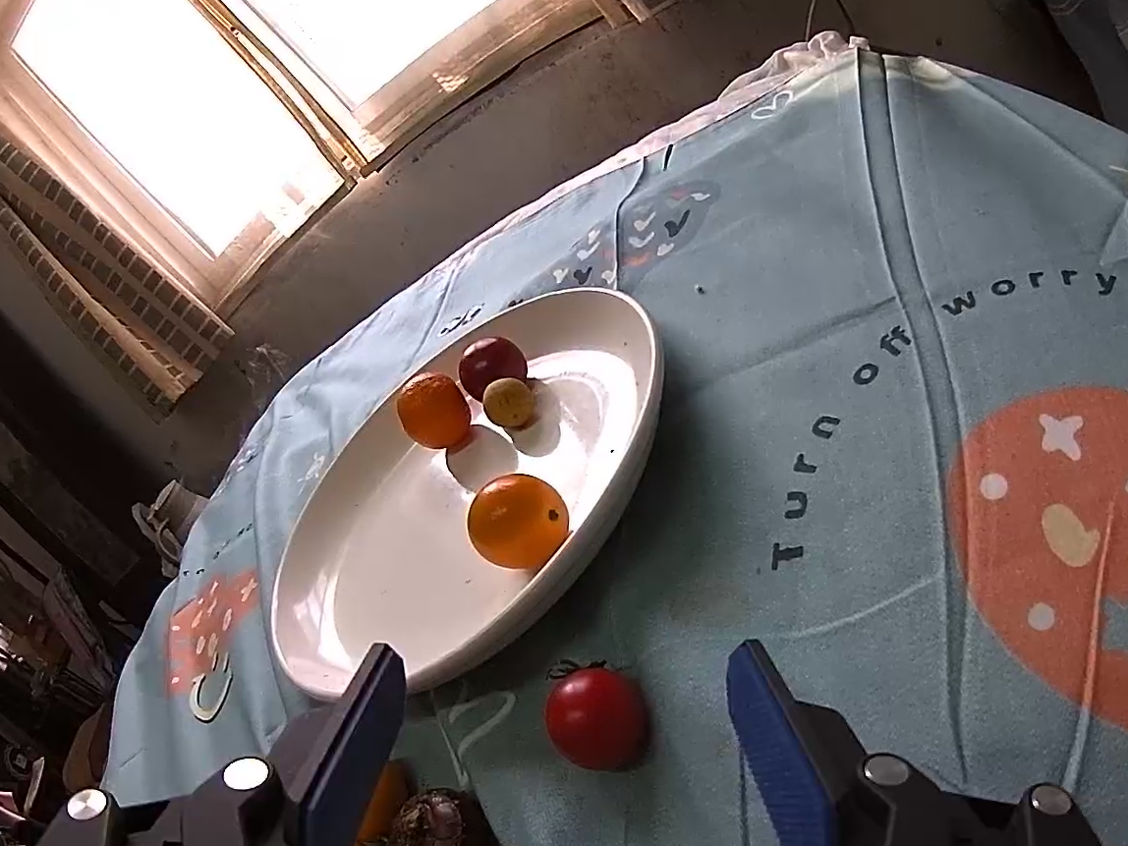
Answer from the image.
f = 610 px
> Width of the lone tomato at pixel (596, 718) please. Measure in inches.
Roughly 1.2in
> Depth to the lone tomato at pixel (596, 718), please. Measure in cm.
Roughly 16.4cm
